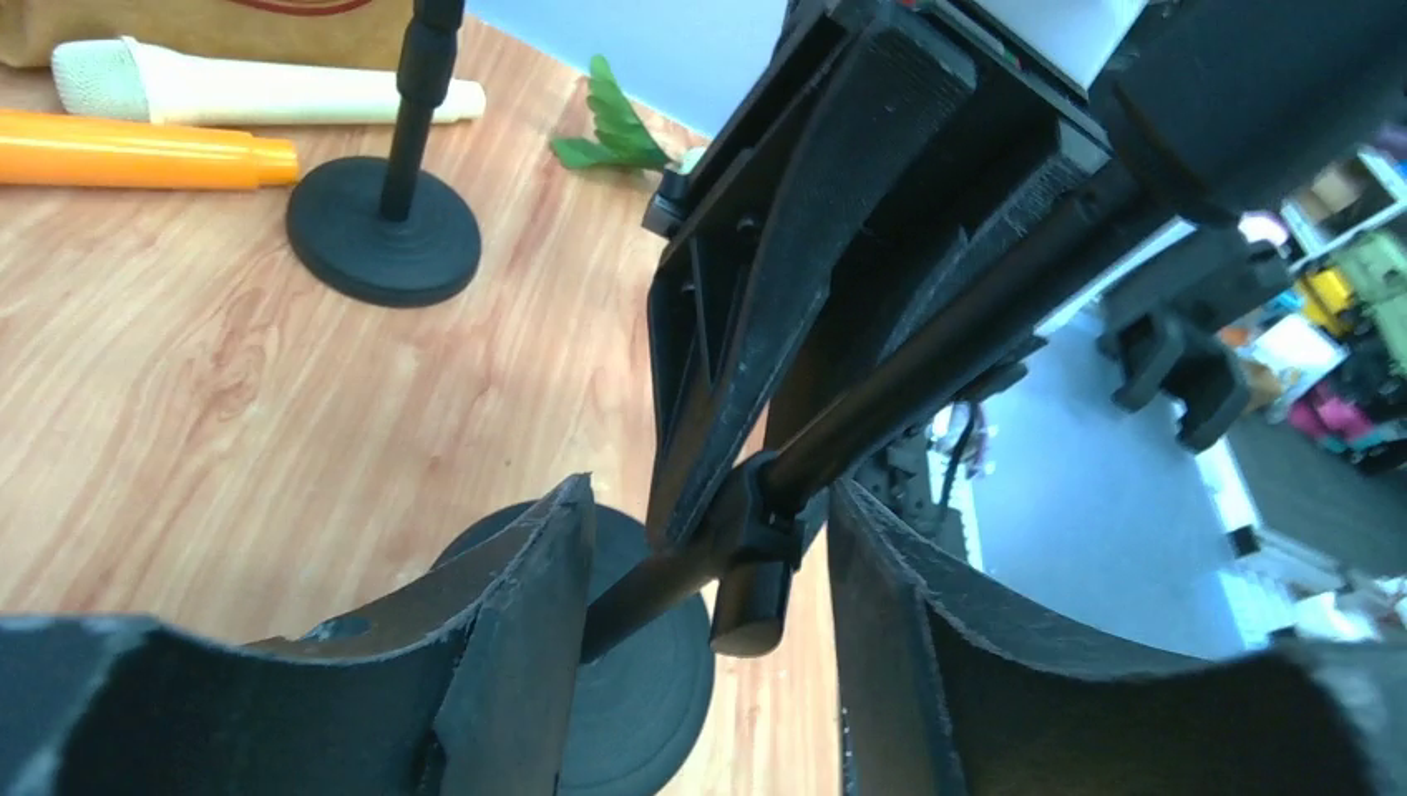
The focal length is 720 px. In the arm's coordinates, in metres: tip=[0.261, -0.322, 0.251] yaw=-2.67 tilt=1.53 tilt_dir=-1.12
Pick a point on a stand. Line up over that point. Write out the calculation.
Stand: pixel (384, 228)
Where the gripper would land: (682, 516)
Offset right in the image: about -0.112 m
Offset up in the image: about 0.259 m
Image right, in the arm's axes = (cos(yaw), sin(yaw)) = (cos(-2.67), sin(-2.67)) = (-0.891, -0.454)
Image up, in the arm's axes = (-sin(yaw), cos(yaw)) = (0.454, -0.891)
Move = offset right * image right + offset up * image up = -0.112 * (-0.891, -0.454) + 0.259 * (0.454, -0.891) = (0.217, -0.180) m
Target = tip + move = (0.261, -0.322) + (0.217, -0.180) = (0.478, -0.502) m
Distance to move = sqrt(0.217^2 + (-0.180)^2) = 0.282 m
Lined up to begin with (within 0.02 m)? 0.282 >= 0.02, so no
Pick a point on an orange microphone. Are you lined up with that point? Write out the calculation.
Orange microphone: pixel (60, 150)
Where the gripper would land: (682, 516)
Offset right in the image: about -0.252 m
Offset up in the image: about 0.226 m
Image right, in the arm's axes = (cos(yaw), sin(yaw)) = (cos(-2.67), sin(-2.67)) = (-0.891, -0.454)
Image up, in the arm's axes = (-sin(yaw), cos(yaw)) = (0.454, -0.891)
Move = offset right * image right + offset up * image up = -0.252 * (-0.891, -0.454) + 0.226 * (0.454, -0.891) = (0.327, -0.087) m
Target = tip + move = (0.261, -0.322) + (0.327, -0.087) = (0.588, -0.409) m
Distance to move = sqrt(0.327^2 + (-0.087)^2) = 0.338 m
Lined up (within 0.02 m)? 0.338 >= 0.02, so no
